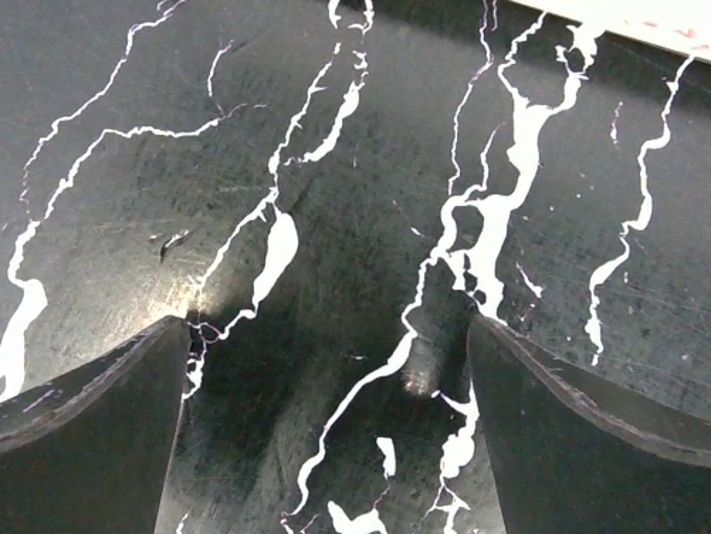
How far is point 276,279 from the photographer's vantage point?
0.156m

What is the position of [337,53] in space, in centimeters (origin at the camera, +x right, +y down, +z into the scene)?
(-0.5, -6.1, 15.9)

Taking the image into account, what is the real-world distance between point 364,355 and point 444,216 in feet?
0.149

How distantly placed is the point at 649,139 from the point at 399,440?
4.43 inches

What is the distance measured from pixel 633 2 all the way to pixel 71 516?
0.183 m

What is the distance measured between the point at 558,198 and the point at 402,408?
0.245ft

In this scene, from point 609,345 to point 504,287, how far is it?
34 millimetres

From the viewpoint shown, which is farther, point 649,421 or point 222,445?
point 222,445

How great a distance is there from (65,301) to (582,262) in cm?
14.7

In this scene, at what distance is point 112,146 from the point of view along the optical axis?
0.509 feet

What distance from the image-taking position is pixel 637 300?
0.529 feet

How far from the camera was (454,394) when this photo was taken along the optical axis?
158 millimetres

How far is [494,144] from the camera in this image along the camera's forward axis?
0.526 feet

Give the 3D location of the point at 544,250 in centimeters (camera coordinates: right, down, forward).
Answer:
(5.4, -0.5, 16.0)

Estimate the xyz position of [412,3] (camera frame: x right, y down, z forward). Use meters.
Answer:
(0.016, -0.076, 0.160)

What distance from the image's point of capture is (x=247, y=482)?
155 mm

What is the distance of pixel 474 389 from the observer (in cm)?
14.6

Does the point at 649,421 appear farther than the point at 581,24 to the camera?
No

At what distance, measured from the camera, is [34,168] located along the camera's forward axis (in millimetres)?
154

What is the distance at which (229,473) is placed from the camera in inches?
6.08

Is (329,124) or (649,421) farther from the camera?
(329,124)
